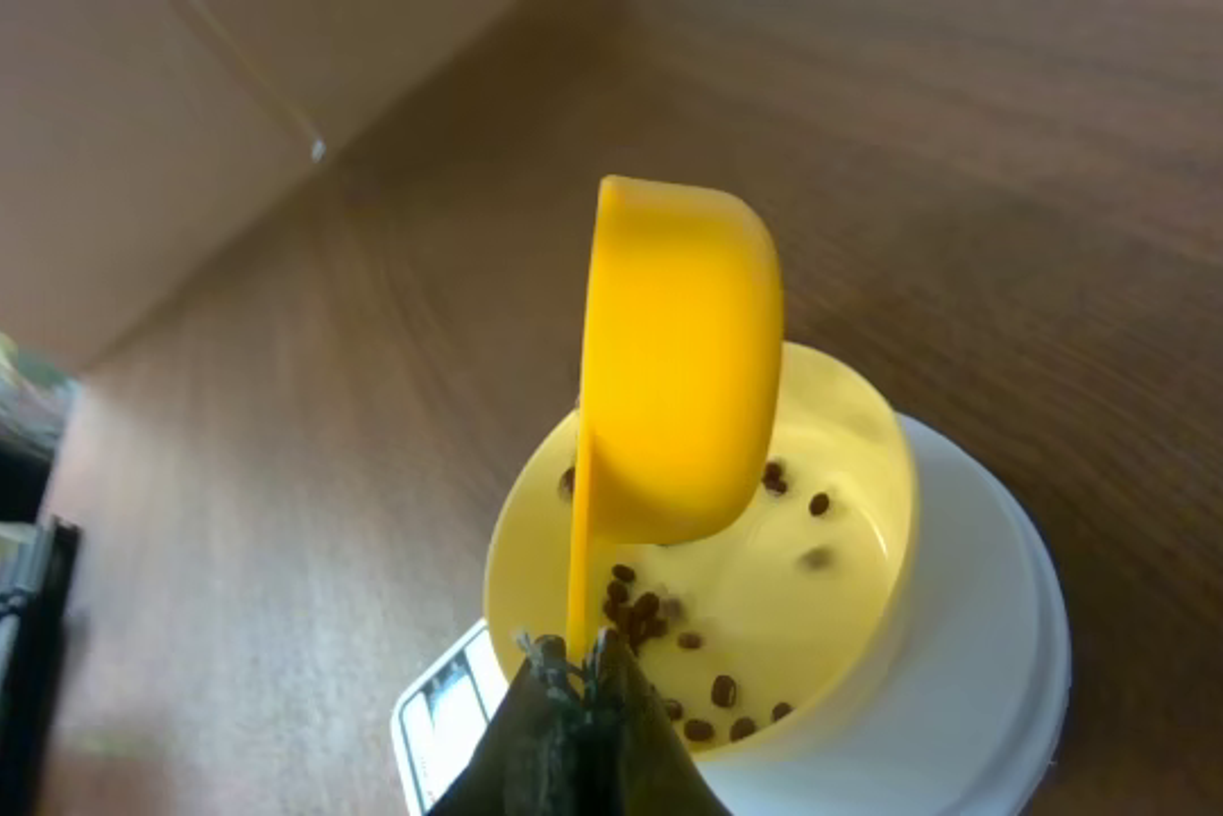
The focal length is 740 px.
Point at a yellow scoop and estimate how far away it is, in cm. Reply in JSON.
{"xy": [685, 302], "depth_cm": 10.8}
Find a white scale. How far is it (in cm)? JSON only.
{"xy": [943, 749], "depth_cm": 17.2}
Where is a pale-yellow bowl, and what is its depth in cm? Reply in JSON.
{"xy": [802, 624], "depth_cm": 20.0}
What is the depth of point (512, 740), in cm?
6.6
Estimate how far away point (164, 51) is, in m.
0.741
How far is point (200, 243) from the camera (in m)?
0.852
